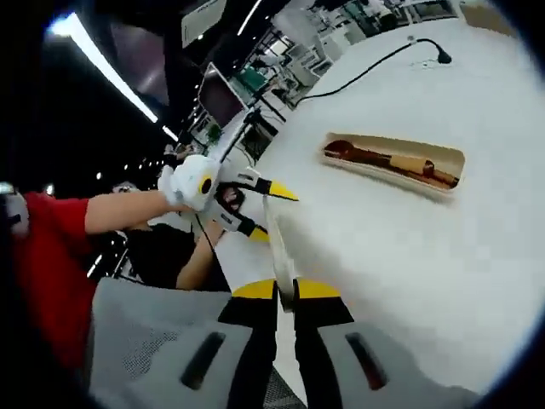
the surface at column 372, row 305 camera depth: 13 cm
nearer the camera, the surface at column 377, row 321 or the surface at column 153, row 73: The surface at column 377, row 321
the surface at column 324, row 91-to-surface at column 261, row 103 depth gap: 131 cm
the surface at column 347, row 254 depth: 18 cm
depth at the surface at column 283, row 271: 12 cm
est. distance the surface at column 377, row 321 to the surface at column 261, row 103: 209 cm
